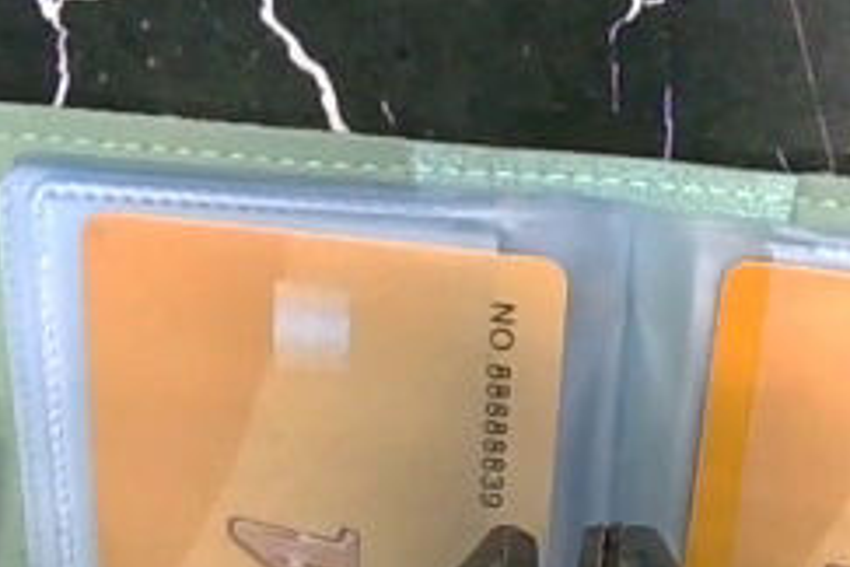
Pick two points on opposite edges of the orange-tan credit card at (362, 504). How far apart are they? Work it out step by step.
Real size ≈ 5.4 cm
Edges: (96, 504), (550, 504)
Size in the image = 550 - 96 = 454 px
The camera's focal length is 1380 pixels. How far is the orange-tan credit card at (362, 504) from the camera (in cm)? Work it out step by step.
Depth = focal length × real size / size in the image = 1380 × 5.4 / 454 = 16.4 cm
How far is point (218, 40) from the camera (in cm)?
15.4
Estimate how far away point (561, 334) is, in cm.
15.0
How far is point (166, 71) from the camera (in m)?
0.155
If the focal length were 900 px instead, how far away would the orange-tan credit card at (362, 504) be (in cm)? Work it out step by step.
Depth = focal length × real size / size in the image = 900 × 5.4 / 454 = 10.7 cm
